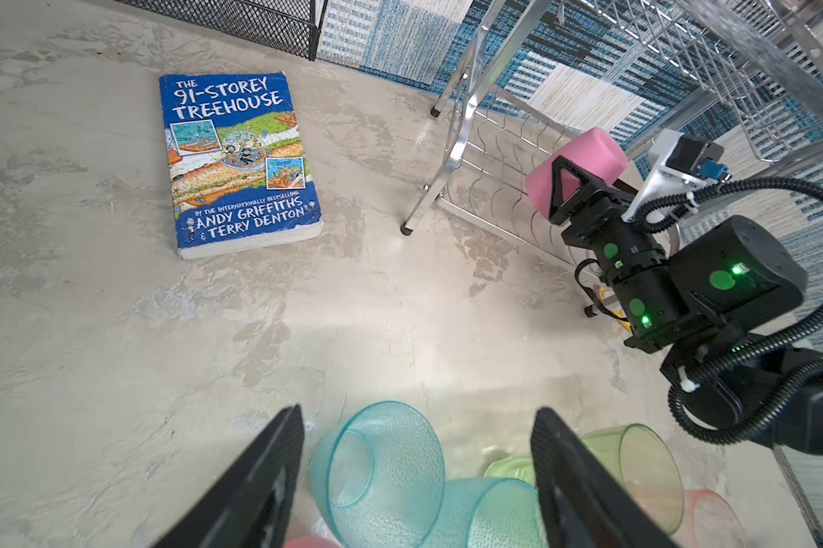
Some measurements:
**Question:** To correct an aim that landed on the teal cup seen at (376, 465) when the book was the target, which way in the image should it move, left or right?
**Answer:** left

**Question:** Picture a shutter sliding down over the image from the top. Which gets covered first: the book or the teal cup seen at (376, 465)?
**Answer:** the book

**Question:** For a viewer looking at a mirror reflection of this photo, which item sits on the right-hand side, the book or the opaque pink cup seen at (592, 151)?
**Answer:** the book

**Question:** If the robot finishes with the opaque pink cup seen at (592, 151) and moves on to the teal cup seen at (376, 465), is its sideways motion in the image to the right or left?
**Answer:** left

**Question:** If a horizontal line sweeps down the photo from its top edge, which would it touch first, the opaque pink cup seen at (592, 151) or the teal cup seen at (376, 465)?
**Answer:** the opaque pink cup

